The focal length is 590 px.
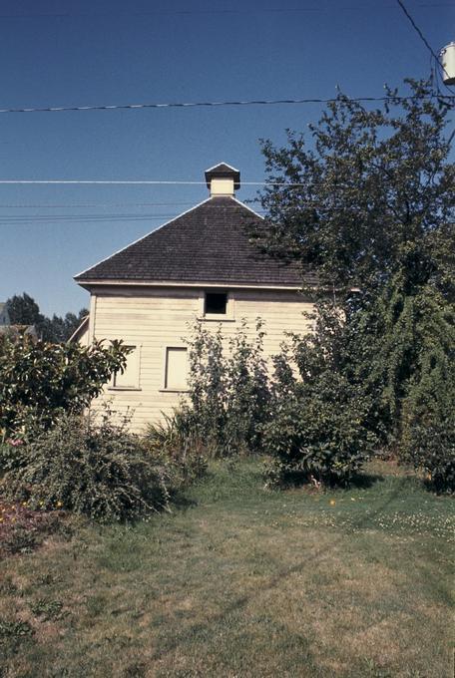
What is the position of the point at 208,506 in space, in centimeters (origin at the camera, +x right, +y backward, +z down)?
(-28, -852, 241)

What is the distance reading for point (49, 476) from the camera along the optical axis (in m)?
7.30

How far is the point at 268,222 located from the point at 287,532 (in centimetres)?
1115

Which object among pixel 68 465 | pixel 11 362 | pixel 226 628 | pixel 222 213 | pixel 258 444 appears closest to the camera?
pixel 226 628

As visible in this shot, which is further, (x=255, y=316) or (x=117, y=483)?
(x=255, y=316)

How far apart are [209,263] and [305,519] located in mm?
9650

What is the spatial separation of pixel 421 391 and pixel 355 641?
847 cm

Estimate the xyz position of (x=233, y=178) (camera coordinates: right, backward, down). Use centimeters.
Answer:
(21, -1909, -518)

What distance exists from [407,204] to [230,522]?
996 centimetres

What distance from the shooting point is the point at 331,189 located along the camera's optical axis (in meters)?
14.5

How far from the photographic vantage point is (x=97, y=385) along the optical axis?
9.73 m

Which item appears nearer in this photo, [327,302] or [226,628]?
[226,628]

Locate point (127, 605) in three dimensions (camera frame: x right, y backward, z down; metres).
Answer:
(-0.83, -4.87, 2.20)

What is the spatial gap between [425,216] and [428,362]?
4090 millimetres

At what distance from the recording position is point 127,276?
611 inches

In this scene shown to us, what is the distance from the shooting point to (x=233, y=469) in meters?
10.7

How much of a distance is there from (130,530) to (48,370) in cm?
334

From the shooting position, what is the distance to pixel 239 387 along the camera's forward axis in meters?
13.1

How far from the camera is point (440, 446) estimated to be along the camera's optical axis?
9078 millimetres

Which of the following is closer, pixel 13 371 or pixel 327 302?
pixel 13 371

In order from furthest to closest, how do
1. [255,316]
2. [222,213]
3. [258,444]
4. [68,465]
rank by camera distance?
[222,213] → [255,316] → [258,444] → [68,465]

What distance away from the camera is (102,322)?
15547 mm

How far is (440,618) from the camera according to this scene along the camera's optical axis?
15.4ft
